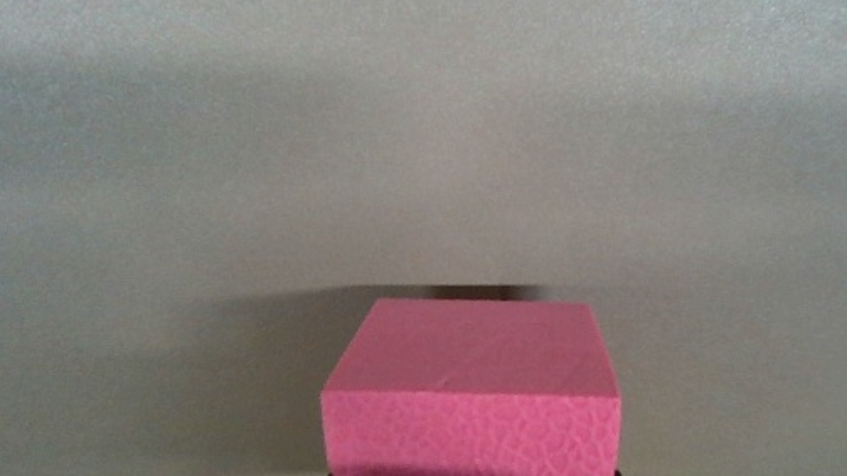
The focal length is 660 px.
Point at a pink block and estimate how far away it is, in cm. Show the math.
Position in the image: (472, 411)
Edges: (330, 467), (612, 470)
Size in the image = √((612 − 330)² + (470 − 467)²) = 282 px
True size ≈ 5.8 cm
Distance from the camera = focal length × true size ÷ size in the image = 660 × 5.8 ÷ 282 = 13.6 cm
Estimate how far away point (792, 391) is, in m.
0.232
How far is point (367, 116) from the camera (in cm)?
18.4
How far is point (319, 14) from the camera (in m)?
0.174
